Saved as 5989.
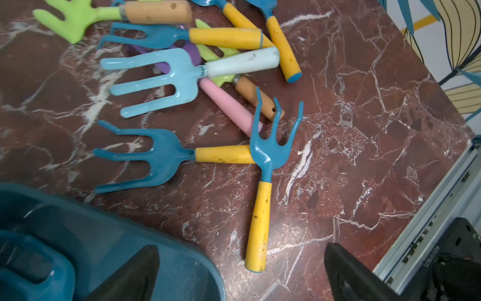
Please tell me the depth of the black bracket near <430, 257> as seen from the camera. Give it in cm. 28.3
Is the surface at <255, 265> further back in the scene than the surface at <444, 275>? No.
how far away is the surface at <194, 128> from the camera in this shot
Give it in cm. 25.1
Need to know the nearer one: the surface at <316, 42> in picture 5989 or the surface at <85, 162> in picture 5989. surface at <85, 162> in picture 5989
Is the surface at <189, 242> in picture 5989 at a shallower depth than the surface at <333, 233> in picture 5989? Yes.
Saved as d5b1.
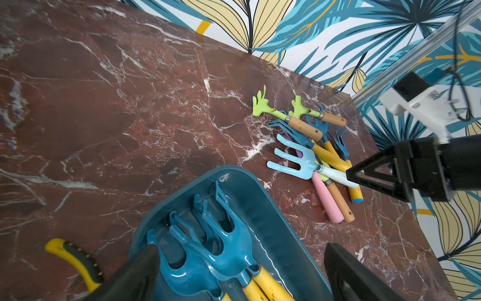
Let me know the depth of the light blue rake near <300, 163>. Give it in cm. 36.6
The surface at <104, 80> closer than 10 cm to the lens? No.
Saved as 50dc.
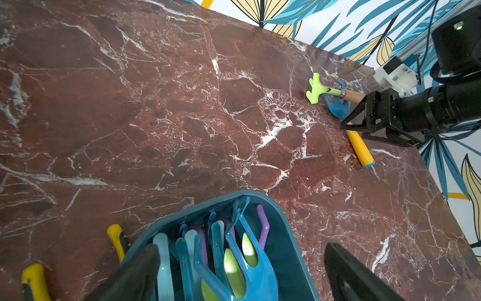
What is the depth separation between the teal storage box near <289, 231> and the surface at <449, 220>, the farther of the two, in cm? 27.5
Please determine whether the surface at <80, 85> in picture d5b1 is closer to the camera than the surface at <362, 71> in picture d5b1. Yes.
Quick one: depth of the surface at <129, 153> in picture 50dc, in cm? 22.1
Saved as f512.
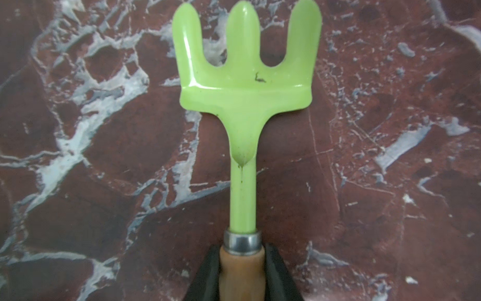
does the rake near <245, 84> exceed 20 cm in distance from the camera No.
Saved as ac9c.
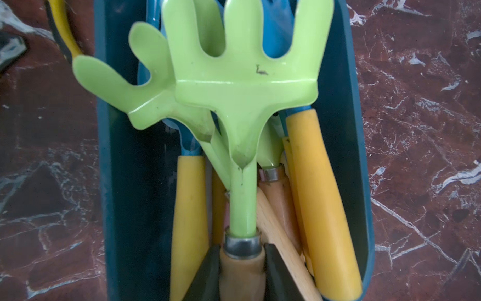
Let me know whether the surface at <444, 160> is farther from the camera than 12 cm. Yes.
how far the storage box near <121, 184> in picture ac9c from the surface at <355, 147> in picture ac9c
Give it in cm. 15.3
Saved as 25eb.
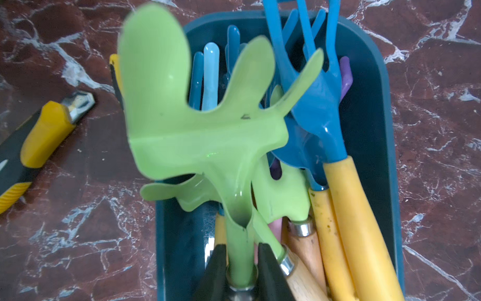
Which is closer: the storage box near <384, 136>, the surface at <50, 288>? storage box near <384, 136>
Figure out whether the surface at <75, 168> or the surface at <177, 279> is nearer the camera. surface at <177, 279>
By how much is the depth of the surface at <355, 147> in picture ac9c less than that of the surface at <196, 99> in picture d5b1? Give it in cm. 21.8
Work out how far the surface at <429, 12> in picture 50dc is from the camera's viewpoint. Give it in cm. 50.9
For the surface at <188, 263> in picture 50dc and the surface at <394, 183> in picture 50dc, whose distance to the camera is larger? surface at <394, 183> in picture 50dc
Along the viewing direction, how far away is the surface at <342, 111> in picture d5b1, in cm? 64.0
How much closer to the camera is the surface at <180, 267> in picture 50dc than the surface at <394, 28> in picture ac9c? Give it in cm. 5.5
